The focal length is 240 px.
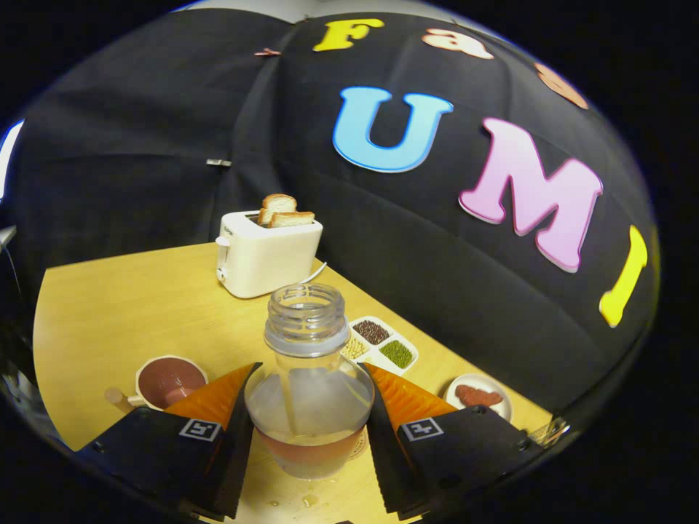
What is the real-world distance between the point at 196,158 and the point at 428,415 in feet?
3.89

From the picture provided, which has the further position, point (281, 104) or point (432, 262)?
point (281, 104)

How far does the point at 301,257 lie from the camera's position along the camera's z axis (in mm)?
482

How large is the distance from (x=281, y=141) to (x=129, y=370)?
0.91 m

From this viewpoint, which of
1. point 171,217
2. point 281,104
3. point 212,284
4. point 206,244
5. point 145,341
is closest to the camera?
point 145,341

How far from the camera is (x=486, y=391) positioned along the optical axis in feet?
1.17

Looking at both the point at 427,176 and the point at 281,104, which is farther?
the point at 281,104

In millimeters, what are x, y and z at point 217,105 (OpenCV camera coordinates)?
(-535, -810, 705)

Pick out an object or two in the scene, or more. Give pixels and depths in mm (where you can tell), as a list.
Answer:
- cup (170, 381): 172 mm
- wooden table (119, 320): 245 mm
- white toaster (264, 258): 412 mm
- patterned coaster (360, 444)

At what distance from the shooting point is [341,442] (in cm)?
8.2

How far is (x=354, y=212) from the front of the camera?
0.64m

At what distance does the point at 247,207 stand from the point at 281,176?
11.44 inches

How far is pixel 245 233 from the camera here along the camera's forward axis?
0.37 meters

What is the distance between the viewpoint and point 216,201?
1.01m

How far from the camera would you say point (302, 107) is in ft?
2.19

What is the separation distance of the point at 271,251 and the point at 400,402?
373mm

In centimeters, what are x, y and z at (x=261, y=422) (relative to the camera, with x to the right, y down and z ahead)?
(-3.6, 8.3, 7.8)

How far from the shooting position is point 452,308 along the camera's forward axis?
0.54 m
